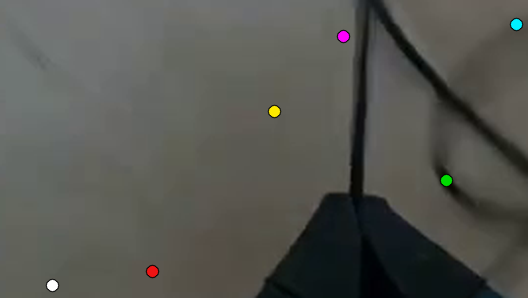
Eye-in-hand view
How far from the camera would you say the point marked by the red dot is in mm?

123

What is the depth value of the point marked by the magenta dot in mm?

119

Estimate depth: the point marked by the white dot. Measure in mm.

122

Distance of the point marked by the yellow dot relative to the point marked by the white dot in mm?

53

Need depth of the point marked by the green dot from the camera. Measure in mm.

124

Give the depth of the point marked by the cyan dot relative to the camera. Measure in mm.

120

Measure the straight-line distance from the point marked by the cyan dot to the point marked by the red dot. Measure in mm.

84

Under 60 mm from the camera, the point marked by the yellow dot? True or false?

false

